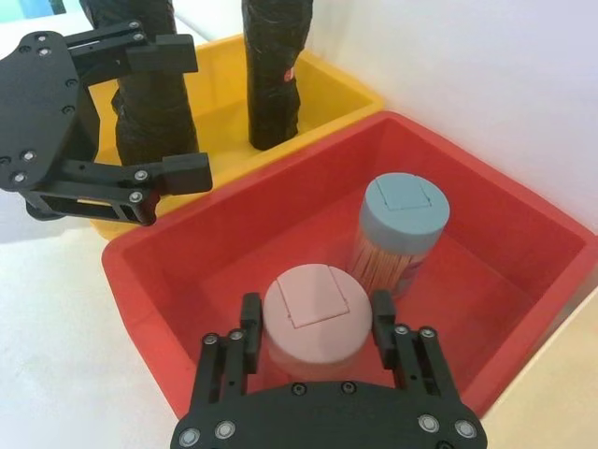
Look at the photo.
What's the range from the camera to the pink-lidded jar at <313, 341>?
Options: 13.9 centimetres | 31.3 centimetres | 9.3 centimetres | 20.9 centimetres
13.9 centimetres
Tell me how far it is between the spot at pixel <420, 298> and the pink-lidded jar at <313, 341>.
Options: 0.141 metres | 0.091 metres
0.141 metres
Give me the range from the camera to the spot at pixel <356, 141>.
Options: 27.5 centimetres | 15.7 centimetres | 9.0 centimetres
27.5 centimetres
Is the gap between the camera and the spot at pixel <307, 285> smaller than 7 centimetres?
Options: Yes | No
No
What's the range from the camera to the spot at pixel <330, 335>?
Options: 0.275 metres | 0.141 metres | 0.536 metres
0.141 metres
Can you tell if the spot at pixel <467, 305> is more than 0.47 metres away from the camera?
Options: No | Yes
No
